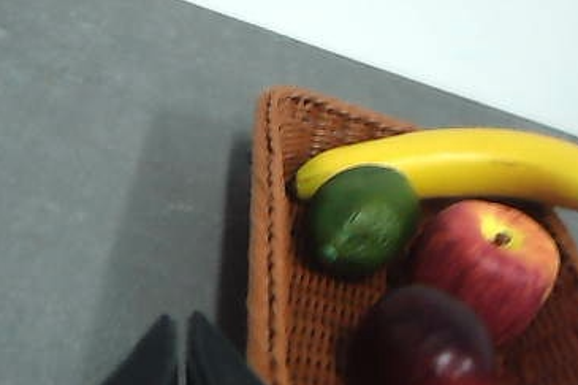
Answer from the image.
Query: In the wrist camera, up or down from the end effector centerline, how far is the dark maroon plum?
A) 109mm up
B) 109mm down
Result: B
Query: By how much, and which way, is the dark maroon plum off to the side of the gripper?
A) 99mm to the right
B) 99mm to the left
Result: A
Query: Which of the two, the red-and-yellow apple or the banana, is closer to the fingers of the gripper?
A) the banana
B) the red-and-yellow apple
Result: B
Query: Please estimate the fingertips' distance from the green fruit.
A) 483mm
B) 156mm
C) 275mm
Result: C
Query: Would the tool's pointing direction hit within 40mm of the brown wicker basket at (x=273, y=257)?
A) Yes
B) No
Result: B
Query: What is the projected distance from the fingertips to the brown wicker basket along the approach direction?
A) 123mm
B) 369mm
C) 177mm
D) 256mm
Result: C
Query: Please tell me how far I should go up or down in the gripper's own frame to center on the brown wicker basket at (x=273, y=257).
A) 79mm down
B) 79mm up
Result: A
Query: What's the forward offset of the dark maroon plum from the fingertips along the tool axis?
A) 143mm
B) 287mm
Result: A
